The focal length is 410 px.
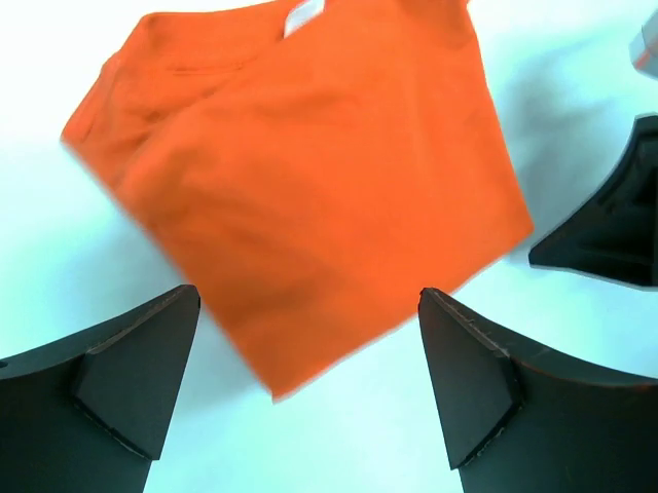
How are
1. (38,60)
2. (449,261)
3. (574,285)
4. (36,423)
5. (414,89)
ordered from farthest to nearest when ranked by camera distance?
(574,285) → (449,261) → (414,89) → (38,60) → (36,423)

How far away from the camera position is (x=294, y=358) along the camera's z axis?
282mm

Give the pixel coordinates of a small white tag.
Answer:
(299, 14)

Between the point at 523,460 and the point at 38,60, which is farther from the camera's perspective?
the point at 38,60

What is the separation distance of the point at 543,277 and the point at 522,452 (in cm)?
32.7

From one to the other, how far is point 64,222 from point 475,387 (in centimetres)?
21.6

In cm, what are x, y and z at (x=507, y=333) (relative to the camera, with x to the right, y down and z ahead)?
(4.5, 2.0, 9.7)

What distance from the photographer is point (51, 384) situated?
7.0 cm

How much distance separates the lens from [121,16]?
19.9cm

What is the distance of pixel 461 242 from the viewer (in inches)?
11.56

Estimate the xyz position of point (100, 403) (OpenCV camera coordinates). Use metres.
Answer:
(-0.047, 0.033, 0.085)

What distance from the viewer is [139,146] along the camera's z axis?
0.216 metres

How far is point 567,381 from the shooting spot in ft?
0.203

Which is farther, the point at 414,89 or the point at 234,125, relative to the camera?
the point at 414,89

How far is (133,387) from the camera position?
3.90 inches

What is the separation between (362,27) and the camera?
23.9cm

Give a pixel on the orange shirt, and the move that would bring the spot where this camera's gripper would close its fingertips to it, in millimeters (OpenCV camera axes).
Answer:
(308, 185), offset (-2, -56, 94)

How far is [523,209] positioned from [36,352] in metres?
0.312

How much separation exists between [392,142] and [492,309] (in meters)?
0.179
